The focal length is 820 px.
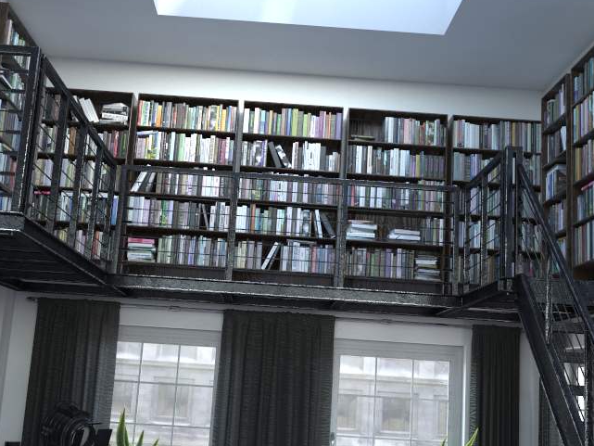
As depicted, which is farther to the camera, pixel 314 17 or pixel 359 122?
pixel 359 122

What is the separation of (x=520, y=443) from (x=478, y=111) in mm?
2892

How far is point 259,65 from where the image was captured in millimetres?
7223

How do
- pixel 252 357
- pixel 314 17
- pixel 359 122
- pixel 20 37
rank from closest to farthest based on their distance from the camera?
pixel 20 37 < pixel 314 17 < pixel 252 357 < pixel 359 122

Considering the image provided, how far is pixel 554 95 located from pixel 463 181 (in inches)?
40.4

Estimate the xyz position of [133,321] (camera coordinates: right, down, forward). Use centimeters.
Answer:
(-137, 83, 691)

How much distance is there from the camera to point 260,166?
6.94 meters

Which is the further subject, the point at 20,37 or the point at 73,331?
the point at 73,331

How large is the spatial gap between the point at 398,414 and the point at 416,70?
2963 millimetres

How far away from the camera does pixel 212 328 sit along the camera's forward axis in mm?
6923

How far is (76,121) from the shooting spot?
22.8ft

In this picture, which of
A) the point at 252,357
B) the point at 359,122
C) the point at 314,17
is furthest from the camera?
the point at 359,122

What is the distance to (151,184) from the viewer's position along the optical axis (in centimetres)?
690

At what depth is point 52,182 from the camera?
14.8 feet

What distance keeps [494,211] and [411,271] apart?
0.87m

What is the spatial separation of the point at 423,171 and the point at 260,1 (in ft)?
6.44

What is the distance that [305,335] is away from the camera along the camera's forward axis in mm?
6831

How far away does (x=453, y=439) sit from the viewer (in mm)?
6949

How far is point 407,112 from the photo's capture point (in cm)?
705

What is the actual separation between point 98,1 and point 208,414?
345 centimetres

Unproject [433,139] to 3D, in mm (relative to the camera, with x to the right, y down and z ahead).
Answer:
(1167, -715, 7044)

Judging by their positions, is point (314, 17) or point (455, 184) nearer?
point (314, 17)

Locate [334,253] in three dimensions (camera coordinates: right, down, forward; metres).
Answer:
(0.31, 0.25, 6.81)
